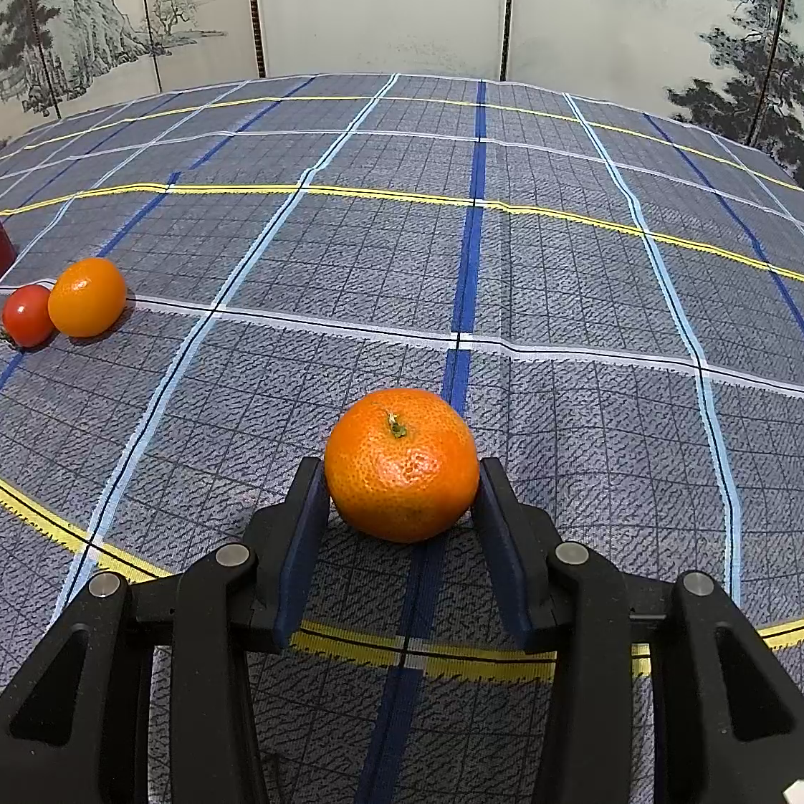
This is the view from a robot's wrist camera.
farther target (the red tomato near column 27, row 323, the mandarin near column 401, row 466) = The red tomato.
